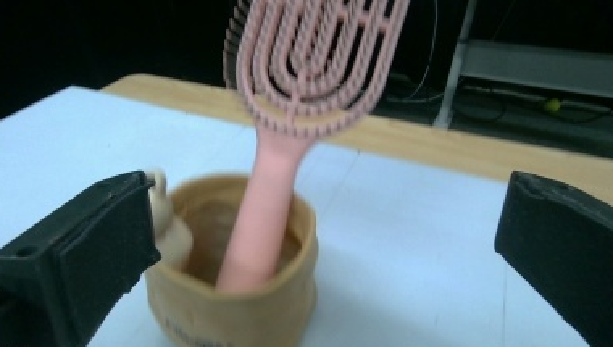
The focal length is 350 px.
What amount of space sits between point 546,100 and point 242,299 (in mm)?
2041

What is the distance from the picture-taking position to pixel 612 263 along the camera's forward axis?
0.212 ft

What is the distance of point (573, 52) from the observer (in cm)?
131.9

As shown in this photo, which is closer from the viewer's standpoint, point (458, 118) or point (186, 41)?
point (186, 41)

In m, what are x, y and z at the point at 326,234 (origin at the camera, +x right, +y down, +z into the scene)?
(0.014, 0.042, 0.242)

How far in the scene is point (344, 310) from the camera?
19.7 cm

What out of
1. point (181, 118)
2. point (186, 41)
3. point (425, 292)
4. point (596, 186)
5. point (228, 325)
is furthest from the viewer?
point (186, 41)

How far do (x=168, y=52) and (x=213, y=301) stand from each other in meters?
1.442

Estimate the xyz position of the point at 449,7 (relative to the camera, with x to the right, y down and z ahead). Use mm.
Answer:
(556, -649, 1381)

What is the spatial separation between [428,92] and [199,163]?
59.15 inches

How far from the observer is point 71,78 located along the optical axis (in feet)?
3.729

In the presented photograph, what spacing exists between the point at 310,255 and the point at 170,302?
0.057 m

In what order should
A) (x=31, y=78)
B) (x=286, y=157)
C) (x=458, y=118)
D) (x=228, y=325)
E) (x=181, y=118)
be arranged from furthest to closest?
1. (x=458, y=118)
2. (x=31, y=78)
3. (x=181, y=118)
4. (x=286, y=157)
5. (x=228, y=325)

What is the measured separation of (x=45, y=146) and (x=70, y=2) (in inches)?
39.99

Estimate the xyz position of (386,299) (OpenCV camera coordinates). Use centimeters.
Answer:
(4.6, 7.2, 20.2)

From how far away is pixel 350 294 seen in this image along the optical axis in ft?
0.673

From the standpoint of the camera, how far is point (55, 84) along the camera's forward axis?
42.78 inches

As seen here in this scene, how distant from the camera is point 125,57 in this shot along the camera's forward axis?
4.277 ft

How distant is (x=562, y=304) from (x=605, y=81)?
165.6 centimetres

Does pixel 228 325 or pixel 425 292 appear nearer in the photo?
pixel 228 325

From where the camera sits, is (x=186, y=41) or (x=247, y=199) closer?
(x=247, y=199)

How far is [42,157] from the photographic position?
0.326 meters

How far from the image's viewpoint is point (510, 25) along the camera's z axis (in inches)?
53.92
